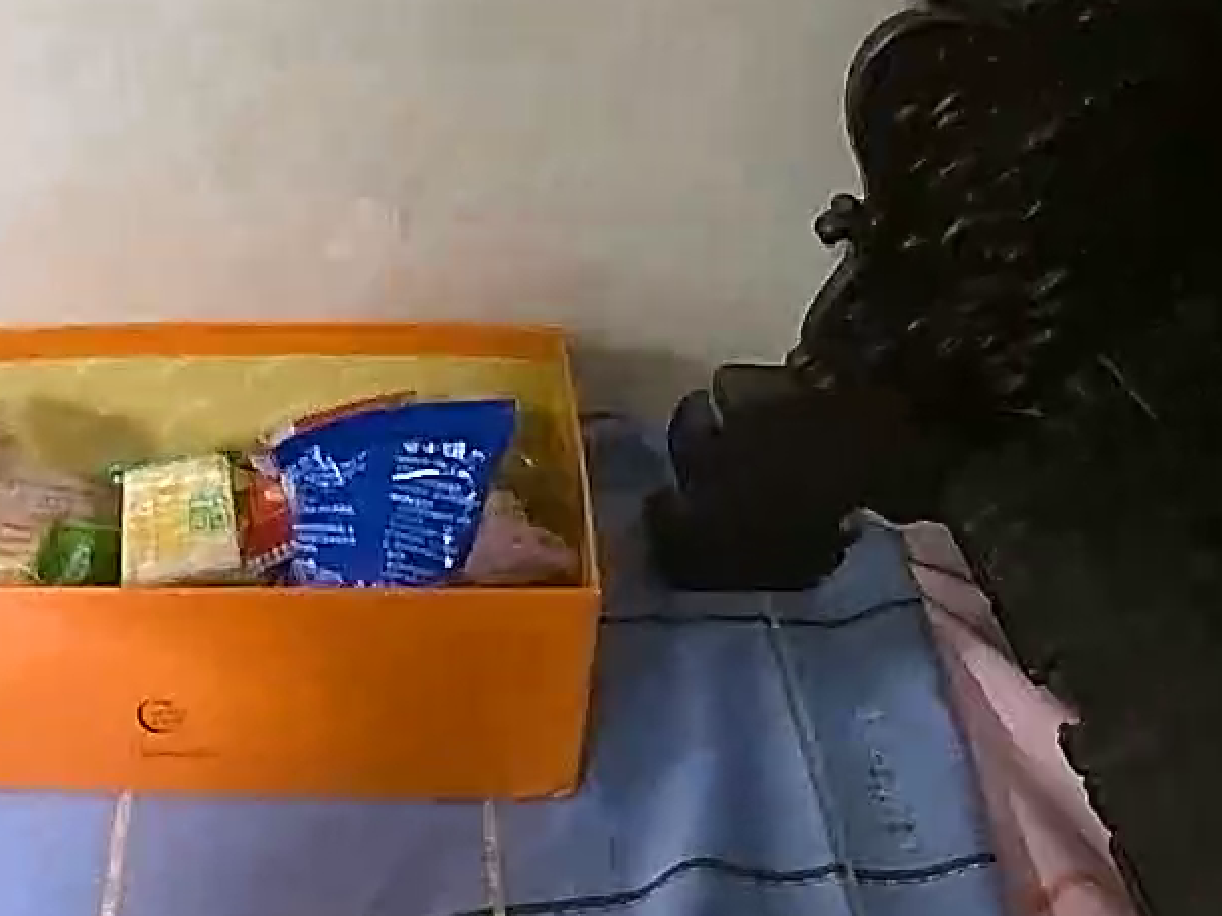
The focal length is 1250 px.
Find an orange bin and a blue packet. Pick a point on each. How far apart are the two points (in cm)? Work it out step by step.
Orange bin: pixel (282, 693), depth ≈ 46.0 cm
Blue packet: pixel (383, 486), depth ≈ 44.9 cm
Gap across the image ≈ 8.6 cm
Depth gap = 46.0 - 44.9 = 1.1 cm
Distance = √(gap across the image² + depth gap²) = √(8.6² + 1.1²) = 8.7 cm
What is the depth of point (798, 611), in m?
0.614
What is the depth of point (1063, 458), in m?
0.543
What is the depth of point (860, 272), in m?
0.529
